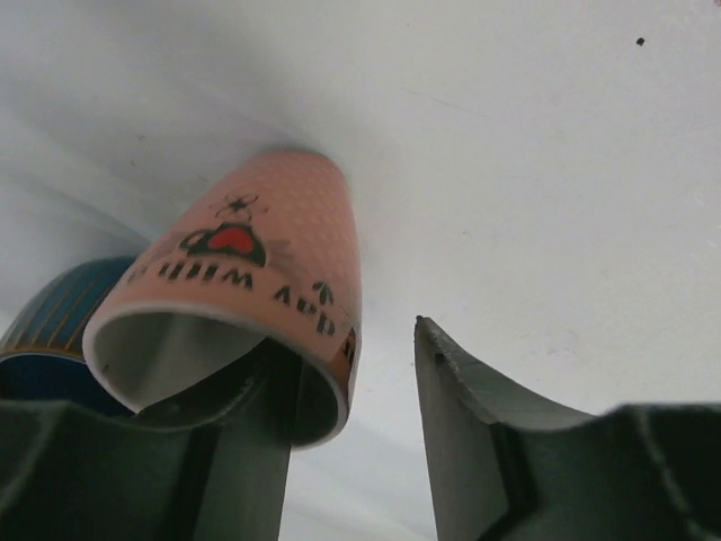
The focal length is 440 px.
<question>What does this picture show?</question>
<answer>A robot gripper reaches toward a pink printed cup, with a dark blue cup beside it on a white surface.</answer>
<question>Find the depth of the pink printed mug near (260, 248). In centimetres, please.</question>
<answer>10.1</answer>
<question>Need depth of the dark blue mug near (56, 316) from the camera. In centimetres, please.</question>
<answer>16.5</answer>
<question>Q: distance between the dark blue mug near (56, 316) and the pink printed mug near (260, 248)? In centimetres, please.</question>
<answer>11.5</answer>
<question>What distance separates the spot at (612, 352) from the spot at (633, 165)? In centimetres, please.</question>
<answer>9.6</answer>
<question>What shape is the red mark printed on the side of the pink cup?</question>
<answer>A heart</answer>
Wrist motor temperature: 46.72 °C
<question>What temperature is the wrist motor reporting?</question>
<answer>The wrist motor is reporting 46.72 °C.</answer>
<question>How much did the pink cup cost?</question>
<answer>The photo can't tell us what the cup cost.</answer>
